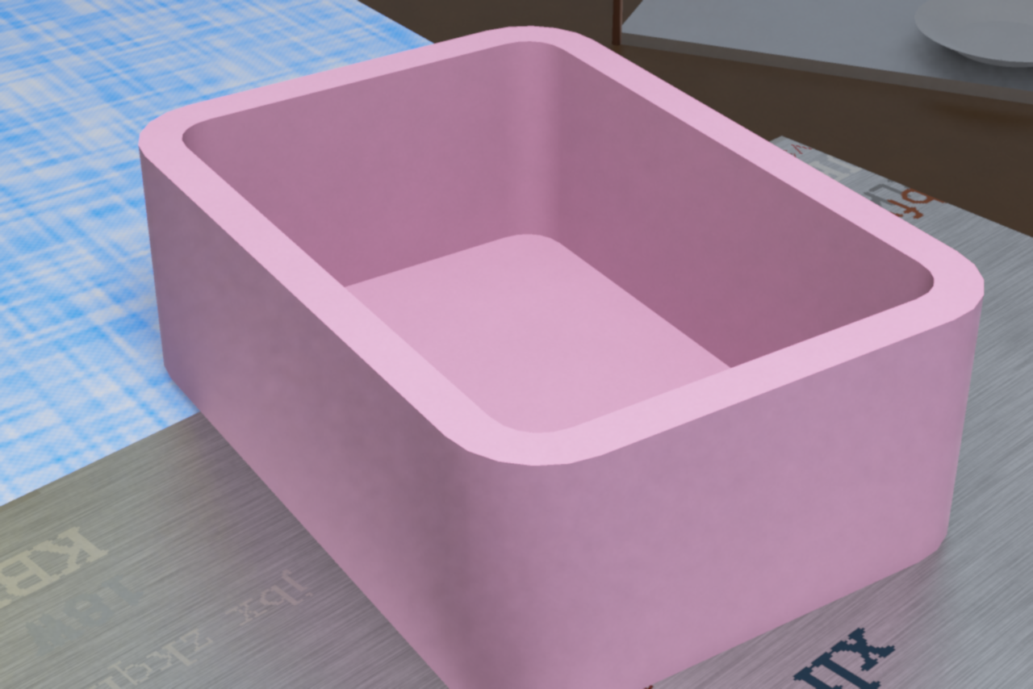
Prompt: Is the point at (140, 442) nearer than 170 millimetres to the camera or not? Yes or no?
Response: No

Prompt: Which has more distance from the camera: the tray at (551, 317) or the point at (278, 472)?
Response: The tray at (551, 317)

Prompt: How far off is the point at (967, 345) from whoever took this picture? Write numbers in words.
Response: Three hundred two millimetres

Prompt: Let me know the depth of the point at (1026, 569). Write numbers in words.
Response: Three hundred twenty millimetres

